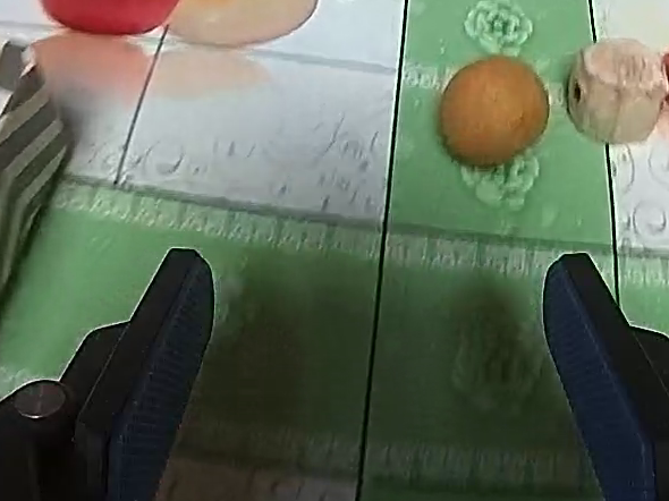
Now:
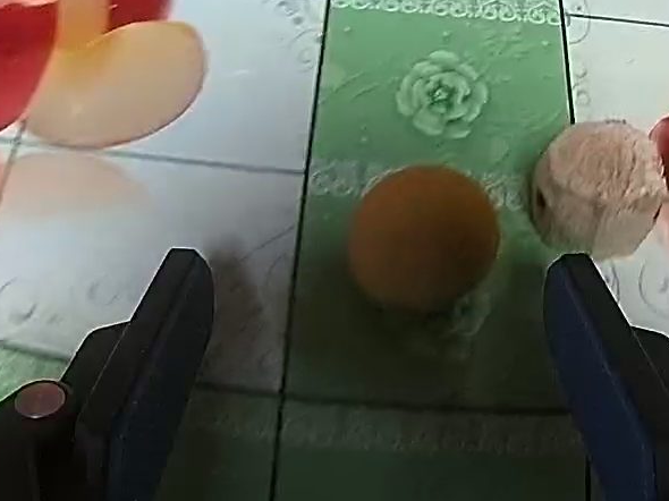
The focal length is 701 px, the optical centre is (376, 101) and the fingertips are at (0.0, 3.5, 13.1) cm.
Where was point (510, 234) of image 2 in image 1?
[552, 121]
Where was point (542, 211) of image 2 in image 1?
[577, 102]
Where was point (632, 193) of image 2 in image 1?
[644, 85]
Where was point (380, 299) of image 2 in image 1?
[458, 155]
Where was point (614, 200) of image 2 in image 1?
[631, 88]
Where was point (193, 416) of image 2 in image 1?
[312, 248]
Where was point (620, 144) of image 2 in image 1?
[634, 54]
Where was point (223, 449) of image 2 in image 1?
[337, 269]
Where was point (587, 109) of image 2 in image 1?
[608, 37]
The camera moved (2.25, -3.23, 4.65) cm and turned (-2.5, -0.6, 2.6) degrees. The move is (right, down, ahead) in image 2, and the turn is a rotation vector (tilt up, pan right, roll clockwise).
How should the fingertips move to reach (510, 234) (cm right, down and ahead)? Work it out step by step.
Match in image 1: (552, 121)
Lens distortion: small
Corrected for the turn = (552, 121) rotated by (2.5, 0.6, -2.6) degrees = (560, 82)
Shift in y = 82 − 234 = -152 px
Pixels from centre = 82 − 101 = -19 px
Depth = (focal length × move down − pixels from centre × move ahead) / shift = (701 × (-3.23) − (-19) × 4.65) / (-152) = (-2264.23 − (-88.35)) / (-152) = -2175.88 / (-152) = 14.3 cm
Right of the camera = (x − centre x) × depth / focal length = (510 − 376) × 14.3 / 701 = 2.7 cm
Down from the camera = (y − centre y) × depth / focal length = (234 − 101) × 14.3 / 701 = 2.7 cm
Offset = (right, down, depth) − fingertips = (2.7, 2.7, 14.3) − (0.0, 3.5, 13.1) = (2.7, -0.8, 1.2) cm
Between the fingers? maybe
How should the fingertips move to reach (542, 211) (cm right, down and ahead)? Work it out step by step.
Match in image 1: (577, 102)
Lens distortion: small
Corrected for the turn = (577, 102) rotated by (2.5, 0.6, -2.6) degrees = (584, 62)
Shift in y = 62 − 211 = -149 px
Pixels from centre = 62 − 101 = -39 px
Depth = (focal length × move down − pixels from centre × move ahead) / shift = (701 × (-3.23) − (-39) × 4.65) / (-149) = (-2264.23 − (-181.35)) / (-149) = -2082.88 / (-149) = 14.0 cm
Right of the camera = (x − centre x) × depth / focal length = (542 − 376) × 14.0 / 701 = 3.3 cm
Down from the camera = (y − centre y) × depth / focal length = (211 − 101) × 14.0 / 701 = 2.2 cm
Offset = (right, down, depth) − fingertips = (3.3, 2.2, 14.0) − (0.0, 3.5, 13.1) = (3.3, -1.3, 0.9) cm
Between the fingers? maybe
